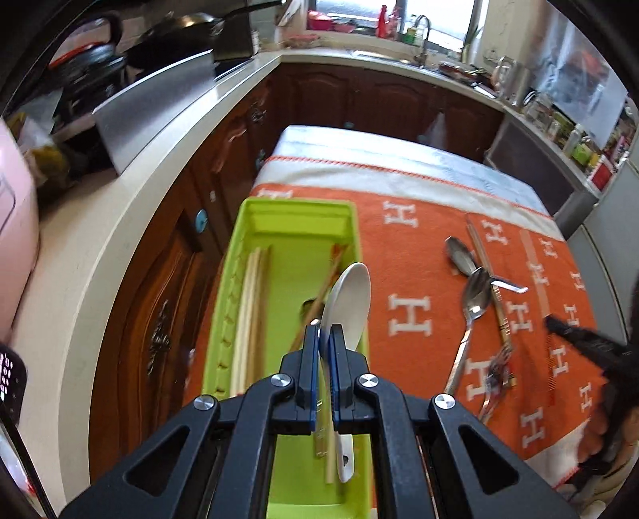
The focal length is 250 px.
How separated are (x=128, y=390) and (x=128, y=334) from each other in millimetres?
64

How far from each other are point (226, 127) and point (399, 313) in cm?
47.4

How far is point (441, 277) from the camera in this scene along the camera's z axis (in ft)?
0.875

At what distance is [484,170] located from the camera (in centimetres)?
45.3

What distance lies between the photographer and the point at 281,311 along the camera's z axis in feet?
0.753

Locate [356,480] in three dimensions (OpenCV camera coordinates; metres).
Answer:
(0.028, 0.154, 0.129)

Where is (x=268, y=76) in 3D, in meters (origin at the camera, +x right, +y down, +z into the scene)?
(-0.177, -0.696, 0.660)

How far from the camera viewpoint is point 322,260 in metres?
0.265

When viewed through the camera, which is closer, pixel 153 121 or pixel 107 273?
pixel 107 273

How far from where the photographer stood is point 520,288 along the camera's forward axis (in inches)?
8.72

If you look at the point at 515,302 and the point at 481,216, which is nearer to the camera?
the point at 515,302

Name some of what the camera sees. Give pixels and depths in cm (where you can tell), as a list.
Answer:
- white ceramic spoon (346, 298): 12.8 cm
- red-tipped chopstick (326, 284)
- fork (497, 371): 20.1 cm
- lime-green utensil tray (280, 217): 26.5 cm
- countertop (132, 223): 17.8 cm

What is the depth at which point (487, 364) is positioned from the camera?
8.18 inches

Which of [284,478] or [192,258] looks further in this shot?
[192,258]

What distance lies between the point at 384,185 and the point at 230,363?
32.0 cm

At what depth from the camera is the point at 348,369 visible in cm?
8.6

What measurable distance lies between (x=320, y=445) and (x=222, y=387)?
93 millimetres

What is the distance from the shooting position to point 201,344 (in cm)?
20.5
